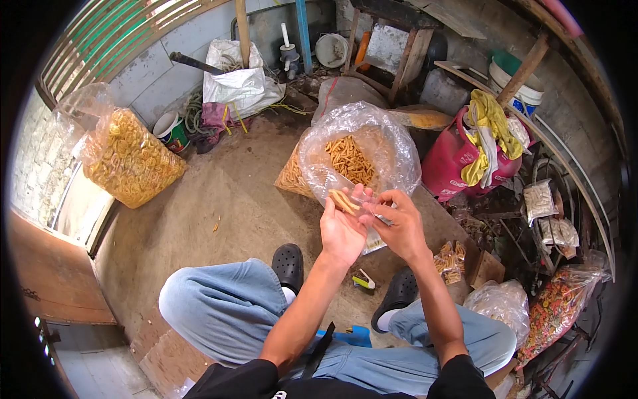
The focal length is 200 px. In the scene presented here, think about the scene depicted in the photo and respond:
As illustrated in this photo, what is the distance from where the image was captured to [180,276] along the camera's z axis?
0.272 meters

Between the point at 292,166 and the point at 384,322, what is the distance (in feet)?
2.085

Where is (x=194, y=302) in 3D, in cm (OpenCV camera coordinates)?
(-20.7, 15.4, 25.7)

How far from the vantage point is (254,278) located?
0.495m

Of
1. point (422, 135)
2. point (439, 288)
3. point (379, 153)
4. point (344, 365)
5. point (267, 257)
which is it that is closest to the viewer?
point (439, 288)

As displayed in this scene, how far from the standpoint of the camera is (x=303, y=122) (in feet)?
3.161

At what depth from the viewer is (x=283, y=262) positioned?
0.683 m

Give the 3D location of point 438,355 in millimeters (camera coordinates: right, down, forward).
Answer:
(256, 323, 301)

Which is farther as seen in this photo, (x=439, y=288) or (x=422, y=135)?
(x=422, y=135)

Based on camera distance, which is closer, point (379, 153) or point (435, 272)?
point (435, 272)

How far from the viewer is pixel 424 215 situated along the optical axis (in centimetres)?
80.1

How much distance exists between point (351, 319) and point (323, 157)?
0.583 meters

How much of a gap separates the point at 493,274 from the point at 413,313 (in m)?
0.474

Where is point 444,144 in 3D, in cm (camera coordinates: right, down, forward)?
(42.6, -21.9, 59.4)

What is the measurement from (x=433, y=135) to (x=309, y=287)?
950 millimetres

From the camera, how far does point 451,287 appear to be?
697 millimetres

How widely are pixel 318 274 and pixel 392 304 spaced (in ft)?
1.431

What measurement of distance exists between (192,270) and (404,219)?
38.8 cm

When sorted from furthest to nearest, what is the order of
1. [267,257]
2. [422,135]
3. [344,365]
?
[422,135], [267,257], [344,365]

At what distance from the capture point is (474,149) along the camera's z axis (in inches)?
17.57

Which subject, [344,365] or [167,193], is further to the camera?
[167,193]

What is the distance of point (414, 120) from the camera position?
2.152 ft

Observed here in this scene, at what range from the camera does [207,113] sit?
0.824 m
